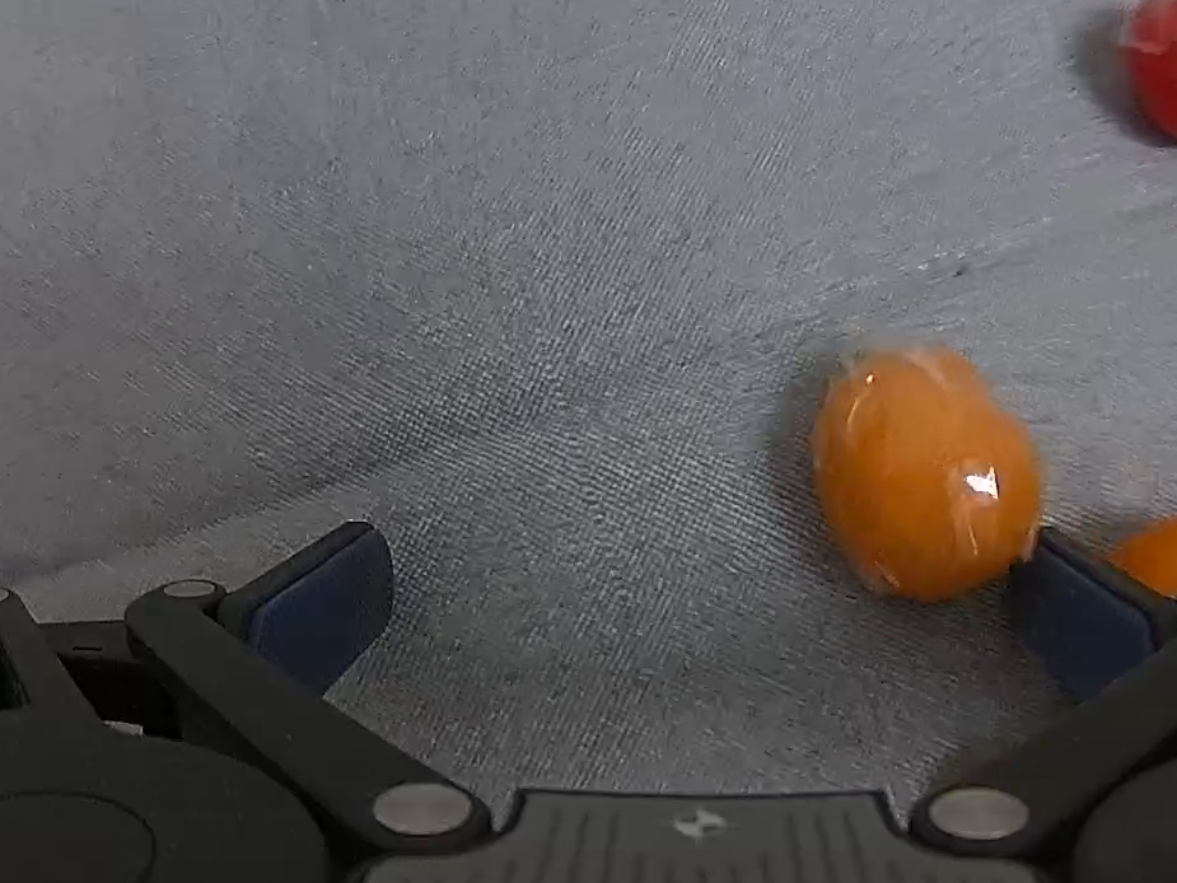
[request] What depth does the camera see the grey mat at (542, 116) at? (in cm)
[reply] 18.7 centimeters
[request] Planning a pinch grasp: is the wrapped orange narrower than the 1.8 centimeters finger gap? Return a boolean.
[reply] False
[request] Find the real distance, not the image one, between the wrapped orange at (918, 473) and the grey mat. (in cm)
[reply] 10.4 centimeters
